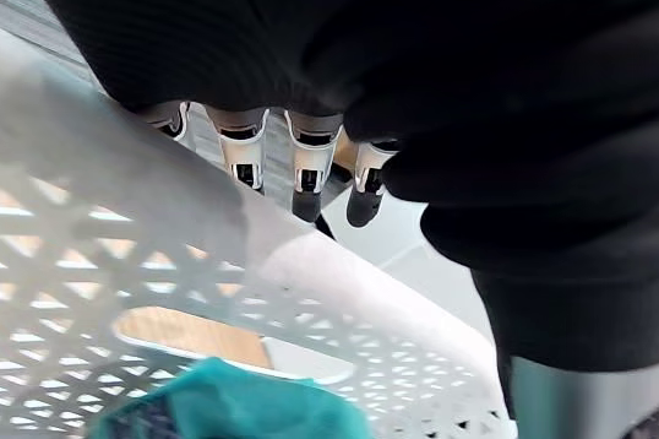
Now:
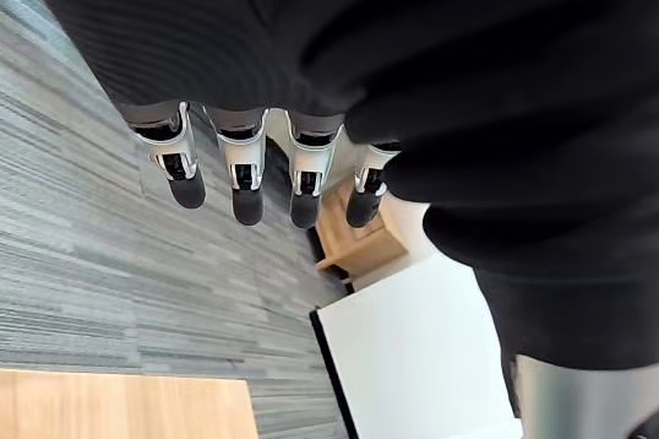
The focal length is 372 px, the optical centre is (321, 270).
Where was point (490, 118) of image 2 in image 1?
on the gripper
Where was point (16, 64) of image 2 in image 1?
out of view
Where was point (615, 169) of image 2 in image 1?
on the gripper
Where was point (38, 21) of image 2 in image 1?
out of view
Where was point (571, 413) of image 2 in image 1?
on the gripper
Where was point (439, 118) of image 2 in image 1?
on the gripper
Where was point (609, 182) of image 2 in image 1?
on the gripper
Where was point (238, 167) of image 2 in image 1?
on the gripper
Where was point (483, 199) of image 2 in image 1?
on the gripper
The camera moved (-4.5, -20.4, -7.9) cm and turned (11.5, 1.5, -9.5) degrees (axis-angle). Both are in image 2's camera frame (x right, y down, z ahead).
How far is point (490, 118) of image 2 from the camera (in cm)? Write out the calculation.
Same point in image 1: it moves with the camera, so can't triangulate
Depth by eye ≈ 4.9 cm
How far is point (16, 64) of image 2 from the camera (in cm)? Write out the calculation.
Same point in image 1: out of view, so can't triangulate
Depth by eye ≈ 100.6 cm
